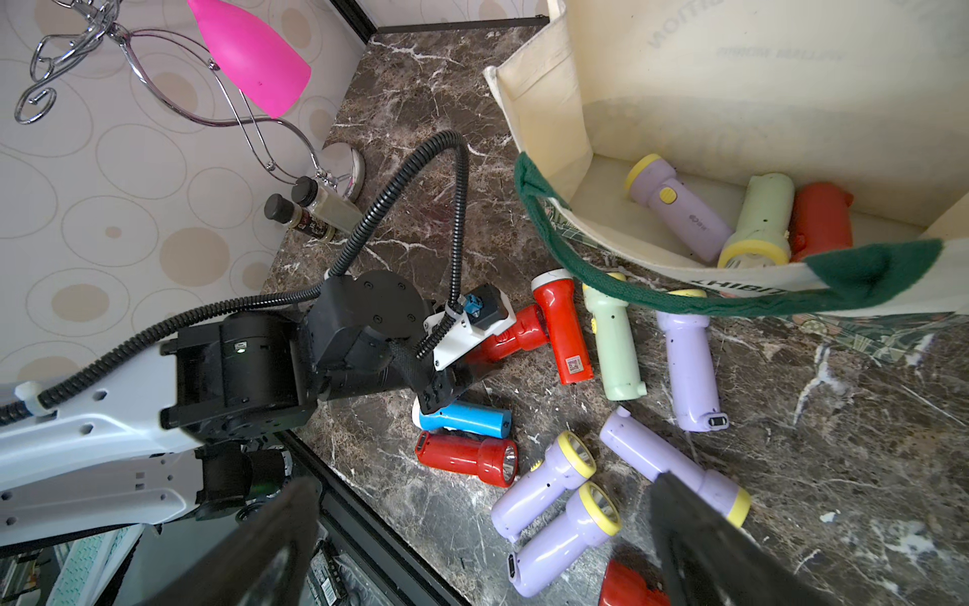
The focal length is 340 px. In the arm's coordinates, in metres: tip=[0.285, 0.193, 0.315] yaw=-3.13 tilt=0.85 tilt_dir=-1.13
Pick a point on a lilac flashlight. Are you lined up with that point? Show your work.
Lilac flashlight: pixel (567, 468)
Where the gripper would land if it went straight down: (603, 434)
Offset right in the image ~ -0.034 m
Offset up in the image ~ -0.029 m
Image right, in the arm's axes = (cos(yaw), sin(yaw)) = (cos(-3.13), sin(-3.13)) = (-1.000, -0.012)
Image up, in the arm's axes = (-sin(yaw), cos(yaw)) = (0.012, -1.000)
Move = offset right * image right + offset up * image up = -0.034 * (-1.000, -0.012) + (-0.029) * (0.012, -1.000) = (0.034, 0.029) m
Target = tip + move = (0.285, 0.193) + (0.034, 0.029) = (0.319, 0.222) m
Distance to move = sqrt(0.034**2 + 0.029**2) = 0.045 m
Lined up (within 0.02 m)? 0.045 >= 0.02, so no
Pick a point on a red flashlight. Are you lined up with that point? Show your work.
Red flashlight: pixel (486, 459)
Where the gripper would land if it went straight down: (603, 434)
Offset right in the image ~ -0.121 m
Offset up in the image ~ -0.028 m
Image right, in the arm's axes = (cos(yaw), sin(yaw)) = (cos(-3.13), sin(-3.13)) = (-1.000, -0.012)
Image up, in the arm's axes = (-sin(yaw), cos(yaw)) = (0.012, -1.000)
Move = offset right * image right + offset up * image up = -0.121 * (-1.000, -0.012) + (-0.028) * (0.012, -1.000) = (0.121, 0.029) m
Target = tip + move = (0.285, 0.193) + (0.121, 0.029) = (0.406, 0.222) m
Distance to move = sqrt(0.121**2 + 0.029**2) = 0.124 m
Lined up (within 0.02 m)? 0.124 >= 0.02, so no
